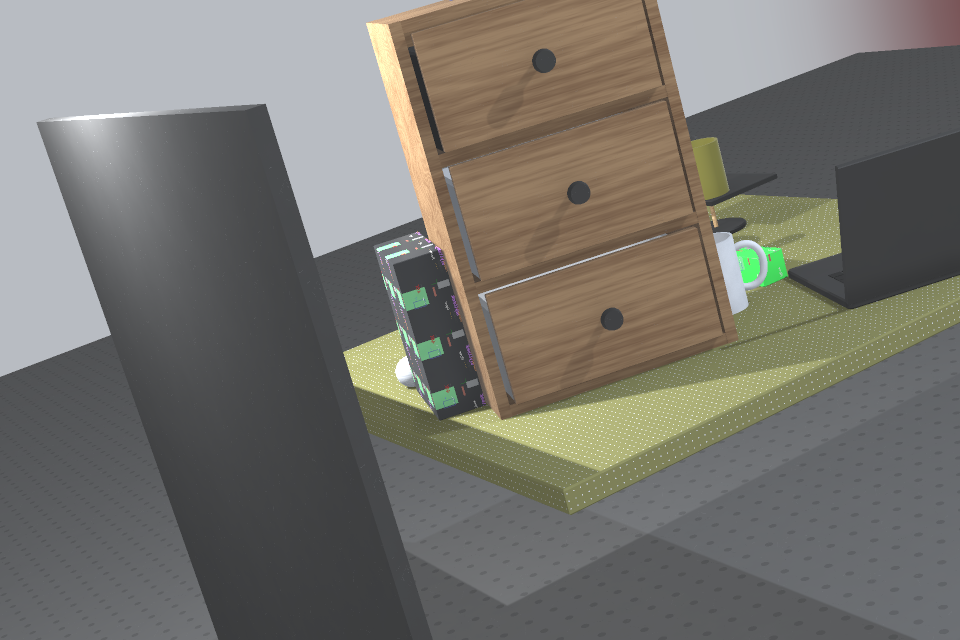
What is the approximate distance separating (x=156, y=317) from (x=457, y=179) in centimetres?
44.7

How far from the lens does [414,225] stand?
6.810m

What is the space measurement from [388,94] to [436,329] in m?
0.299

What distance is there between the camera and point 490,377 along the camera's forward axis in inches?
72.25

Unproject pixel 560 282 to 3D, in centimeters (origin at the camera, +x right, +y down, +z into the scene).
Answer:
(9.6, -4.5, 181.8)

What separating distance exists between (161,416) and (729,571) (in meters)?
1.150

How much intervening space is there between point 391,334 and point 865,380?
150.0 centimetres

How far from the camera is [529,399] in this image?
1839 millimetres

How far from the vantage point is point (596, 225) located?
181.4cm

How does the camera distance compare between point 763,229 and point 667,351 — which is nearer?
point 667,351

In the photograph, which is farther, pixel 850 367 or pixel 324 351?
pixel 850 367

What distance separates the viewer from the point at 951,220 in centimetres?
185.3

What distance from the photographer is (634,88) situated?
1.790 metres

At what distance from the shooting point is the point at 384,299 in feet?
18.320

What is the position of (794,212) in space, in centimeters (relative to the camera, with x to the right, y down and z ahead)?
(50.0, -17.1, 243.1)

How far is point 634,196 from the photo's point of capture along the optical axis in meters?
1.817
